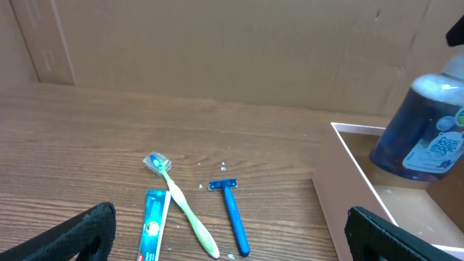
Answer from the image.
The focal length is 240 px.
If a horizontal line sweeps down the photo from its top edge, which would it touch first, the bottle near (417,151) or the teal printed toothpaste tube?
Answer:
the bottle
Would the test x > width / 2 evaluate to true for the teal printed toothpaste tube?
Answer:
no
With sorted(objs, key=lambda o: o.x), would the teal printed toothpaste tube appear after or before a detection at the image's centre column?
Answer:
before
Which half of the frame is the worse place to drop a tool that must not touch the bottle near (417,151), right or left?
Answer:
right
